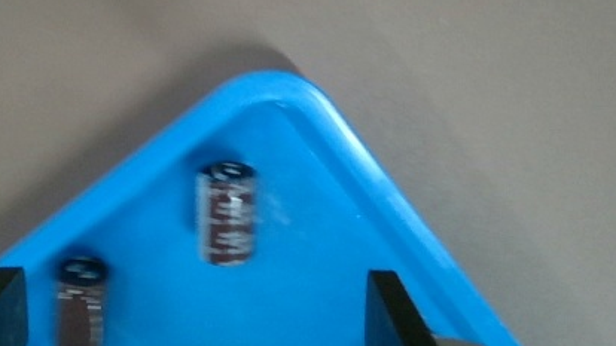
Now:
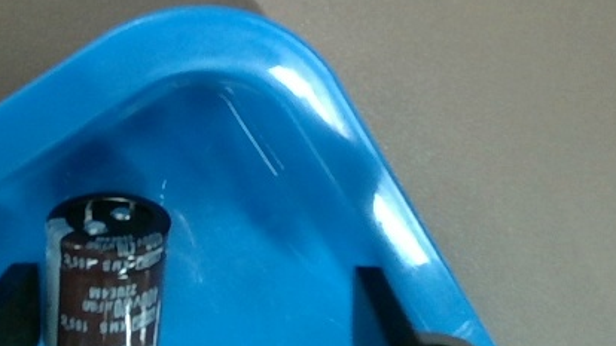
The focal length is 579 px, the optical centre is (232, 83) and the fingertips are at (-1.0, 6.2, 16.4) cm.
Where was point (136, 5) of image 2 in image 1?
[231, 70]
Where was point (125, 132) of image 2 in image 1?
[231, 131]
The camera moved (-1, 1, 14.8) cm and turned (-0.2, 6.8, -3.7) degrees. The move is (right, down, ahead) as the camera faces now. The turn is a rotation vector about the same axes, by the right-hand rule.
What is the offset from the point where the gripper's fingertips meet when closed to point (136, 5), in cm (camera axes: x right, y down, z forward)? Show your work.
Same point in image 1: (231, 70)
Lens distortion: small
With the camera's turn undone = (231, 70) rotated by (0.2, -6.8, 3.7) degrees = (163, 66)
Shift in y = 66 - 5 = 61 px
Pixels from centre = 66 - 83 = -17 px
Depth = (focal length * move down - pixels from centre * move ahead) / shift = (579 * 1 - (-17) * 14.8) / 61 = (579 - (-251.6)) / 61 = 830.6 / 61 = 13.6 cm
Right of the camera = (x - centre x) * depth / focal length = (136 - 232) * 13.6 / 579 = -2.3 cm
Down from the camera = (y - centre y) * depth / focal length = (5 - 83) * 13.6 / 579 = -1.8 cm
From the fingertips = (right, down, depth) - fingertips = (-2.3, -1.8, 13.6) - (-1.0, 6.2, 16.4) = (-1.3, -8.0, -2.8) cm
Between the fingers? no
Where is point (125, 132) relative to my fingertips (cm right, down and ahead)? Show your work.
Same point in image 1: (231, 131)
Lens distortion: small
With the camera's turn undone = (231, 131) rotated by (0.2, -6.8, 3.7) degrees = (159, 127)
Shift in x = 159 - 125 = 34 px
Pixels from centre = 159 - 232 = -73 px
Depth = (focal length * move right - pixels from centre * move ahead) / shift = (579 * (-1) - (-73) * 14.8) / 34 = (-579 - (-1080.4)) / 34 = 501.4 / 34 = 14.7 cm
Right of the camera = (x - centre x) * depth / focal length = (125 - 232) * 14.7 / 579 = -2.7 cm
Down from the camera = (y - centre y) * depth / focal length = (132 - 83) * 14.7 / 579 = 1.2 cm
From the fingertips = (right, down, depth) - fingertips = (-2.7, 1.2, 14.7) - (-1.0, 6.2, 16.4) = (-1.7, -5.0, -1.7) cm
Between the fingers? no
